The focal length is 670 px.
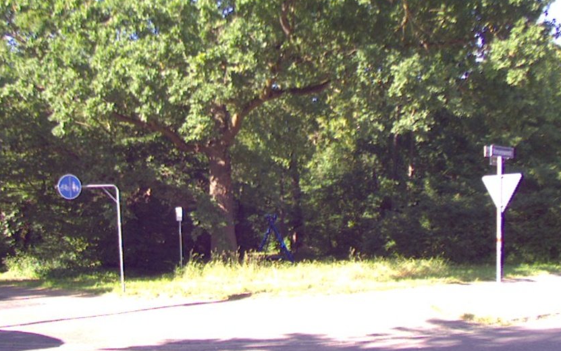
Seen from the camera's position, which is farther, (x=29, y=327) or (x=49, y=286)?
(x=49, y=286)

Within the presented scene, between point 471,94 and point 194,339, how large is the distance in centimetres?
1454

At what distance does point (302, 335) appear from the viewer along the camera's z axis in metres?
11.4

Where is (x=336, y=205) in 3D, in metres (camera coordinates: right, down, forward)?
(3.62, 1.99, 45.36)

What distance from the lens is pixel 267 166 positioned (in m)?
27.0

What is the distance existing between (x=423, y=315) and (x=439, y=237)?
1636 cm

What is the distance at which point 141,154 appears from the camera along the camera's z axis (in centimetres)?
2685

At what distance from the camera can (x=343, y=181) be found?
134 ft

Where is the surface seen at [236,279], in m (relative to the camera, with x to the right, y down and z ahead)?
(-1.40, 3.18, 21.08)

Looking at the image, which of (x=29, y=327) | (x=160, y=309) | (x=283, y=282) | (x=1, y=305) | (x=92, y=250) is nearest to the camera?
(x=29, y=327)

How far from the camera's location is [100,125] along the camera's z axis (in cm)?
2622

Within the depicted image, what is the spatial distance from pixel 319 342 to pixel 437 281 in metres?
10.9

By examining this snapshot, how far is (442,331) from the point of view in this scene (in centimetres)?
1185

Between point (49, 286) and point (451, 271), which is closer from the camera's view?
point (49, 286)

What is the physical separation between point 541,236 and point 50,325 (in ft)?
71.4

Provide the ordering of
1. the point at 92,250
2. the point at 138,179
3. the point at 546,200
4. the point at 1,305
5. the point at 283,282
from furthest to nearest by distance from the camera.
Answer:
1. the point at 546,200
2. the point at 92,250
3. the point at 138,179
4. the point at 283,282
5. the point at 1,305

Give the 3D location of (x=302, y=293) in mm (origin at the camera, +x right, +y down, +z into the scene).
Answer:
(515, 2864, 16785)

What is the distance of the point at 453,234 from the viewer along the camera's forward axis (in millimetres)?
28858

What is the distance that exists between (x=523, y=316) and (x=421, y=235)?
1630 centimetres

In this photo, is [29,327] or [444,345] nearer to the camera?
[444,345]

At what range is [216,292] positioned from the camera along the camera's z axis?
1654 cm

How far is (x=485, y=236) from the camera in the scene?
94.9 feet

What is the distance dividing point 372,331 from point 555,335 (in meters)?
2.86
